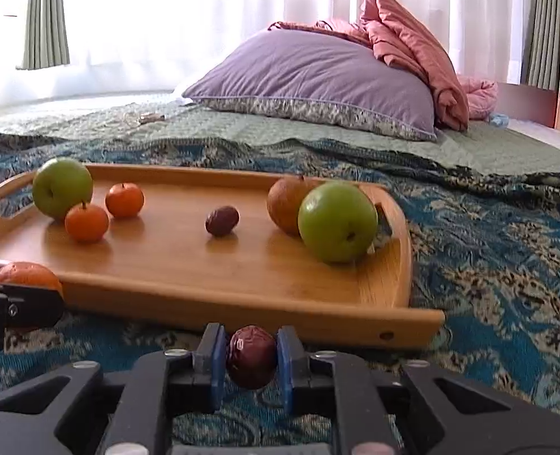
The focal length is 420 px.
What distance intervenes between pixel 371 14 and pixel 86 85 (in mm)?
1318

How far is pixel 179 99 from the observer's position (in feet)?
4.04

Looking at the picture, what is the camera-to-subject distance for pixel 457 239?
1.199 ft

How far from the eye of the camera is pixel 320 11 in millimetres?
1554

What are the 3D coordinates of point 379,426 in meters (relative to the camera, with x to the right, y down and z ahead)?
(0.017, 0.034, 0.065)

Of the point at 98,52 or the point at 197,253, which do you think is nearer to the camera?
the point at 197,253

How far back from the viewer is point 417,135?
87.3cm

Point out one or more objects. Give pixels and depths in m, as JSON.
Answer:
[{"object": "date", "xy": [252, 364], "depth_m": 0.115}, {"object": "bedspread", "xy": [540, 278], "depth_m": 0.313}]

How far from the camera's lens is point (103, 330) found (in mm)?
226

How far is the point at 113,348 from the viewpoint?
0.21m

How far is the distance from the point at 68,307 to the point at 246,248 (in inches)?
5.54

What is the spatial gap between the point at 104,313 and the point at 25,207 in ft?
0.64

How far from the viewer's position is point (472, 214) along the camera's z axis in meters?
0.45

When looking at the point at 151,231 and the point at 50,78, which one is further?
the point at 50,78

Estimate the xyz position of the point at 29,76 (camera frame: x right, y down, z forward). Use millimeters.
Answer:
(-1153, -713, 1626)

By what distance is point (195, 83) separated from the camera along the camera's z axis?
1.12 metres

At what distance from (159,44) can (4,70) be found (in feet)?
2.32

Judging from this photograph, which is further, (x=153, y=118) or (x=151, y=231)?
(x=153, y=118)
